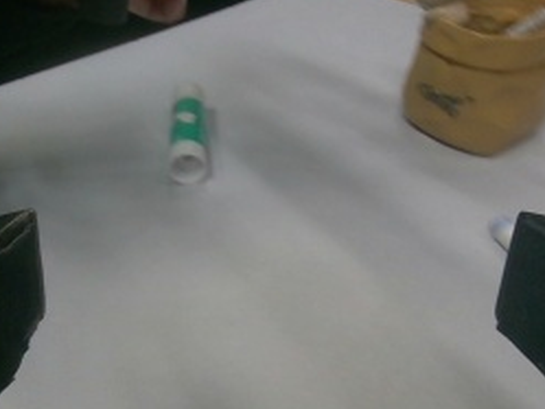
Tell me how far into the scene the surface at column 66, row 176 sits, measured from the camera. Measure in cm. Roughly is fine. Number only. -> 33
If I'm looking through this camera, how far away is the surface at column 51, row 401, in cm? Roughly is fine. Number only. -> 20
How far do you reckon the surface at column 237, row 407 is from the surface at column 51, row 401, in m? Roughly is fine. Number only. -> 0.08
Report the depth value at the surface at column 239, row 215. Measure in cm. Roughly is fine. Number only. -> 28
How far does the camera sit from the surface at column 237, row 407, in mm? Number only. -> 195
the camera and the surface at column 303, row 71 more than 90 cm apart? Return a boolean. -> false
